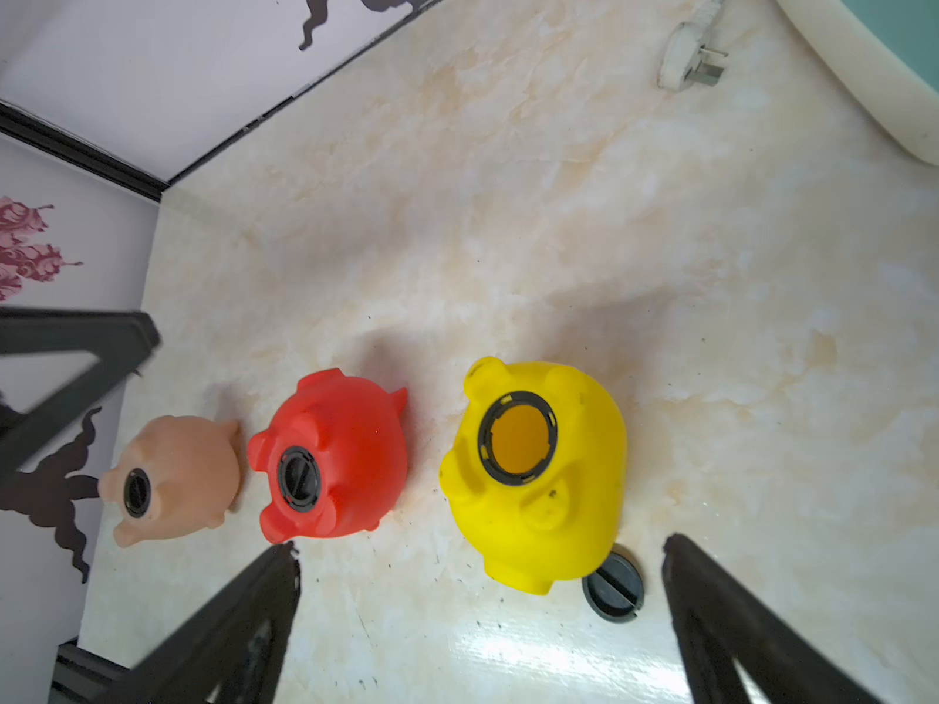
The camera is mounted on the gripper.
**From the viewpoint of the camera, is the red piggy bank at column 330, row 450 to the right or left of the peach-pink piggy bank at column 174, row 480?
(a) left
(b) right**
(b)

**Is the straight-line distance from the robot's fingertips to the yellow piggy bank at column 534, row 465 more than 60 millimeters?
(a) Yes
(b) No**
(a)

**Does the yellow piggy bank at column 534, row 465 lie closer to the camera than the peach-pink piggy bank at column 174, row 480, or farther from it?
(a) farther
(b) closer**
(b)

